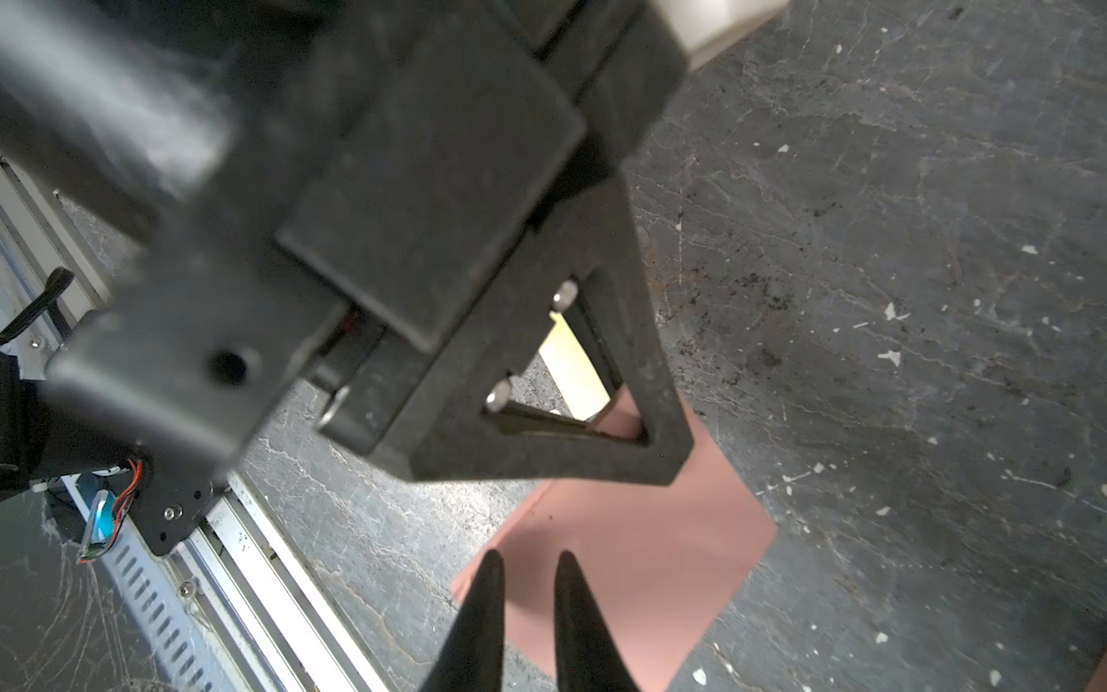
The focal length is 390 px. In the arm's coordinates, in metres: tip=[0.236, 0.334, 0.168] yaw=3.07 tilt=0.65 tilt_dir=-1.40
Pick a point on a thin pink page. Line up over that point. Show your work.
Thin pink page: pixel (670, 546)
Going straight down, the gripper lands at: (536, 567)
Offset right in the picture ~ 0.035 m
Offset up in the picture ~ 0.000 m
Picture right, in the arm's axes = (cos(yaw), sin(yaw)) = (cos(3.07), sin(3.07)) = (-0.997, 0.072)
Picture up, in the arm's axes = (-sin(yaw), cos(yaw)) = (-0.072, -0.997)
Move = offset right * picture right + offset up * picture up = 0.035 * (-0.997, 0.072) + 0.000 * (-0.072, -0.997) = (-0.035, 0.003) m
New position = tip + move = (0.236, 0.334) + (-0.035, 0.003) = (0.201, 0.337) m
Distance to move = sqrt((-0.035)**2 + 0.003**2) = 0.035 m
Lined up before moving (within 0.02 m)? 0.035 >= 0.02, so no
